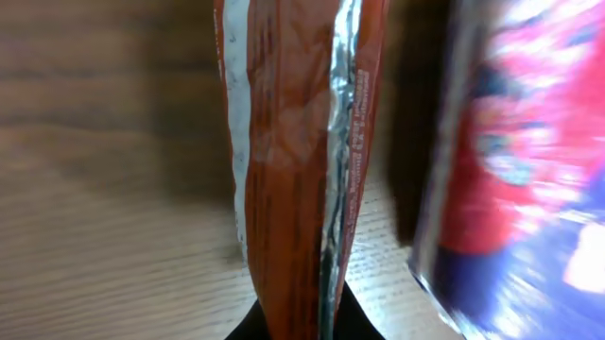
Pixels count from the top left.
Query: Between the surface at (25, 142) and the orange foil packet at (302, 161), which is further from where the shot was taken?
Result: The surface at (25, 142).
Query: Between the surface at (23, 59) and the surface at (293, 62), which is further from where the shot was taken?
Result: The surface at (23, 59).
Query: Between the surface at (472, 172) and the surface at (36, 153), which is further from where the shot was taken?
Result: The surface at (36, 153).
